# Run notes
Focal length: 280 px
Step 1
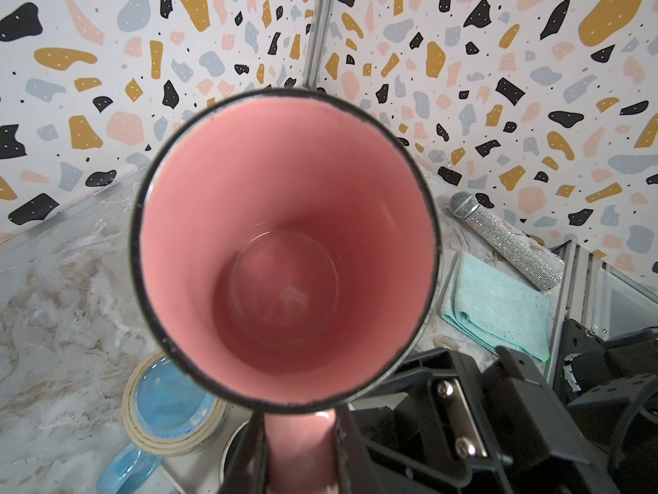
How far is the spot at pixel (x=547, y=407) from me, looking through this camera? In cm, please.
The spot at pixel (x=547, y=407) sits about 11.0 cm away.
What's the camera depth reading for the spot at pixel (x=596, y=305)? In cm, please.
That's 58.7 cm.
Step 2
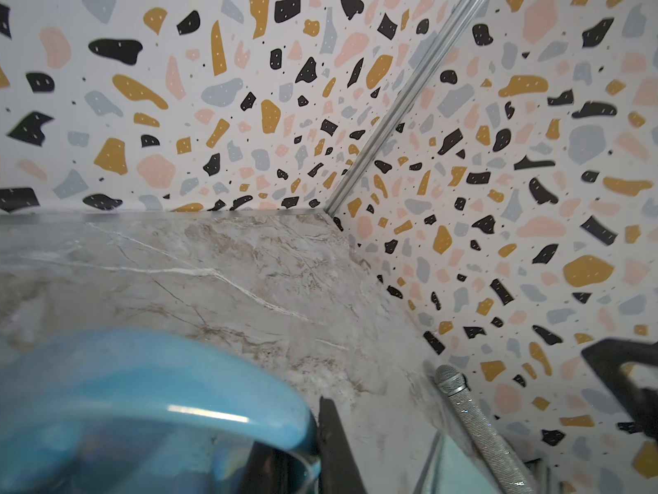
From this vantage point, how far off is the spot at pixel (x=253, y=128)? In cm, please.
48.8 cm from the camera.
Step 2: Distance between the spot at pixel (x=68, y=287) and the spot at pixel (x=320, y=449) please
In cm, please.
37.5 cm or so.
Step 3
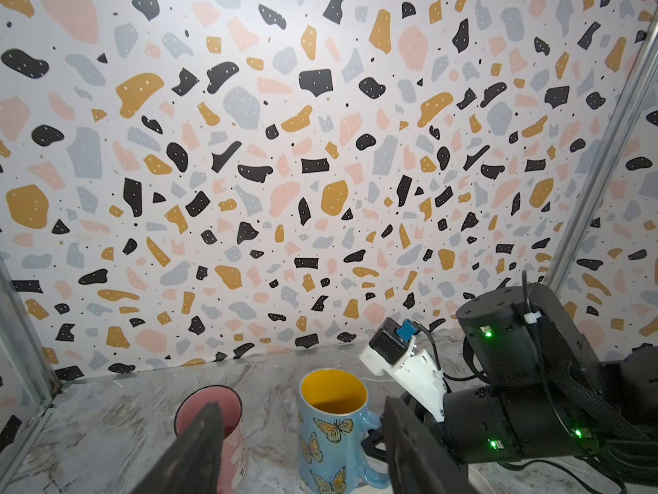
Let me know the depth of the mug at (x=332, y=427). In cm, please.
It's roughly 30.2 cm from the lens.
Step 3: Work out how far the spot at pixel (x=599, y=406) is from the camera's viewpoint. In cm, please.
The spot at pixel (x=599, y=406) sits about 20.0 cm away.
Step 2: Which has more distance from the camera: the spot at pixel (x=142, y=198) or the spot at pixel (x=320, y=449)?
The spot at pixel (x=142, y=198) is the more distant one.
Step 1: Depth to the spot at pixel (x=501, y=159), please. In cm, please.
It's 66.5 cm away.
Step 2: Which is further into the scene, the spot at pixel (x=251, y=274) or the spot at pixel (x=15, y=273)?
Looks like the spot at pixel (x=251, y=274).
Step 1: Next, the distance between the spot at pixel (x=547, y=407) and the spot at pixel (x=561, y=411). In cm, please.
Estimated: 0.5 cm.
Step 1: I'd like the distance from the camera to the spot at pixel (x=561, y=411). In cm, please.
It's roughly 11.0 cm from the lens.
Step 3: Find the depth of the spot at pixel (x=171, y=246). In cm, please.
The camera is 48.4 cm from the spot at pixel (x=171, y=246).
